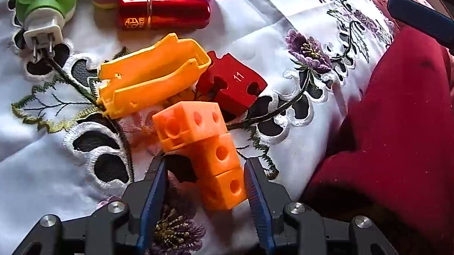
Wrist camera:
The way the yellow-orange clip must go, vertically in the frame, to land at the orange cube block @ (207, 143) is down.
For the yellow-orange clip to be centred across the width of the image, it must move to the right.
